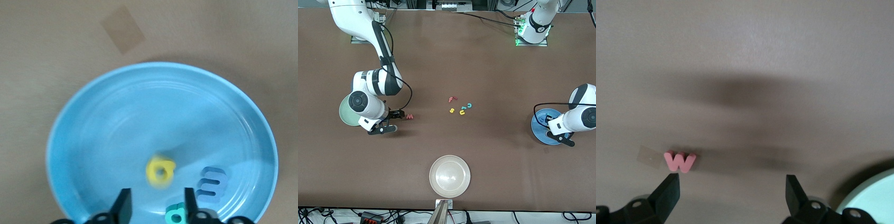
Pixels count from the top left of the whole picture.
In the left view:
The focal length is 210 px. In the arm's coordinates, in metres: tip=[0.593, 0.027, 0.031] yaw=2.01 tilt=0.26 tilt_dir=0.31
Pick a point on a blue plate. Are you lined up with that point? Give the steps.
Blue plate: pixel (106, 129)
Where the gripper would land: (160, 177)
Offset right in the image ~ -0.048 m
Offset up in the image ~ 0.047 m
Image right, in the arm's axes = (cos(yaw), sin(yaw)) = (cos(2.01), sin(2.01)) = (-0.425, 0.905)
Image up, in the arm's axes = (-sin(yaw), cos(yaw)) = (-0.905, -0.425)
Move = offset right * image right + offset up * image up = -0.048 * (-0.425, 0.905) + 0.047 * (-0.905, -0.425) = (-0.022, -0.063) m
Target = tip + move = (0.593, 0.027) + (-0.022, -0.063) = (0.571, -0.036) m
Distance to move = sqrt((-0.022)**2 + (-0.063)**2) = 0.067 m
Lined up (within 0.02 m)? 0.067 >= 0.02, so no
